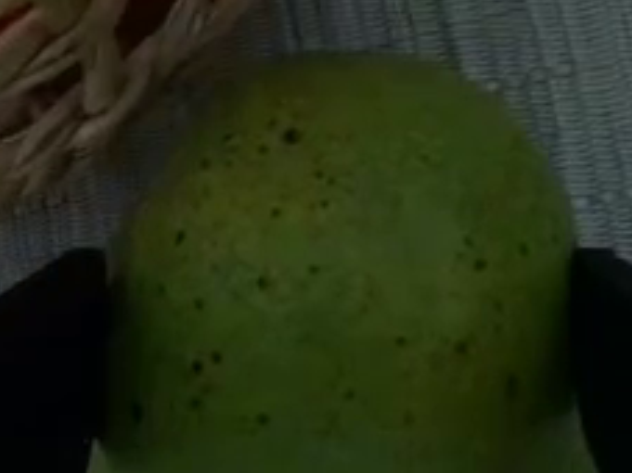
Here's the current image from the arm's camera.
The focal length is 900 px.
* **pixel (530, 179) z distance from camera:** 10.7 cm
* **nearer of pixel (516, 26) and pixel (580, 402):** pixel (580, 402)
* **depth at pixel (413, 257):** 9.9 cm
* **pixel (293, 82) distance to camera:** 10.7 cm
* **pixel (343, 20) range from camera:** 16.1 cm
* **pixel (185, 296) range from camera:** 9.9 cm
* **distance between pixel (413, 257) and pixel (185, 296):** 2.5 cm
